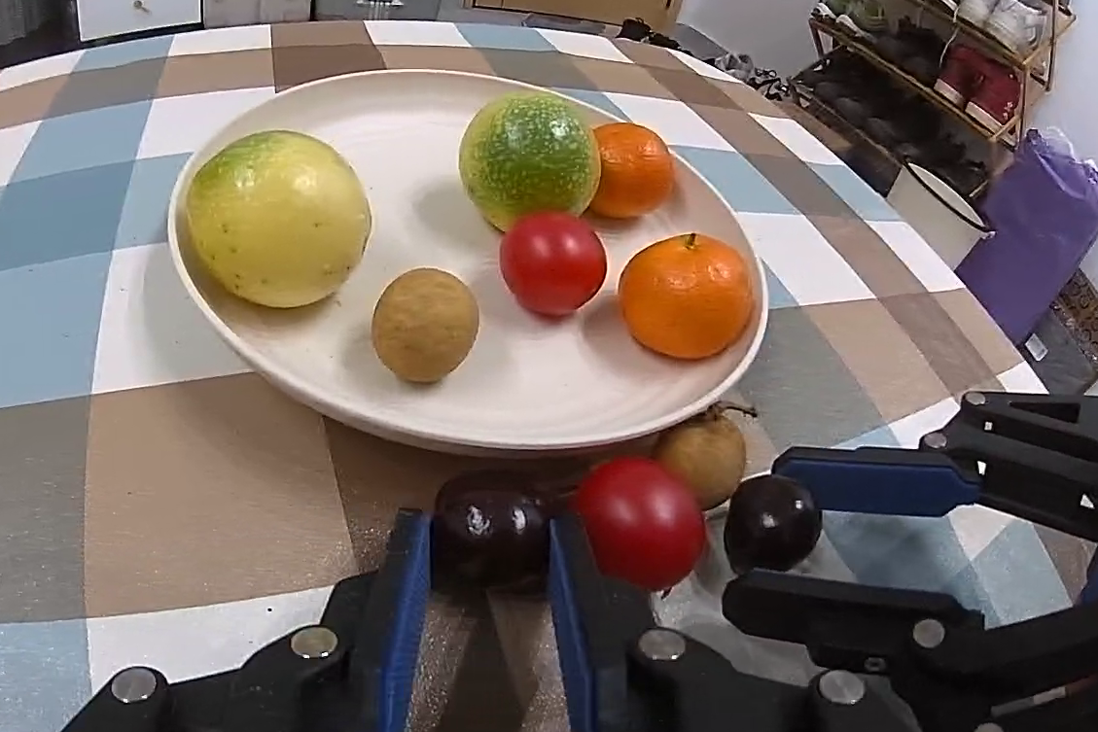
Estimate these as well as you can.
Find the true width of the small brown fruit seen at (426, 315).
Answer: Roughly 0.026 meters.
Does the yellow-green fruit seen at (274, 210) or the large green fruit seen at (529, 153) sit farther from the camera?
Answer: The large green fruit.
If you measured from the camera, would the cream plate or the red fruit seen at (642, 517) be closer?
Answer: The red fruit.
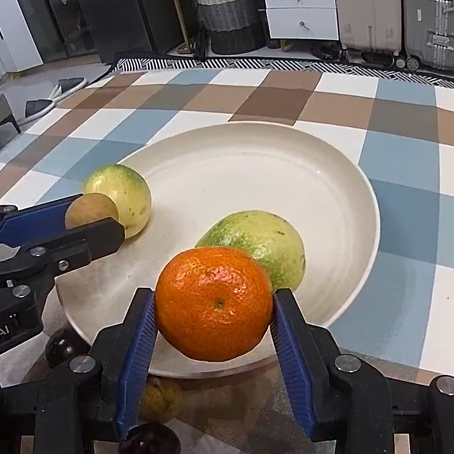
Find the true width of the orange seen at (213, 295).
Answer: Roughly 0.038 meters.
Does the yellow-green fruit seen at (116, 181) or the white plate seen at (207, 173) sit farther from the camera?
Answer: The white plate.
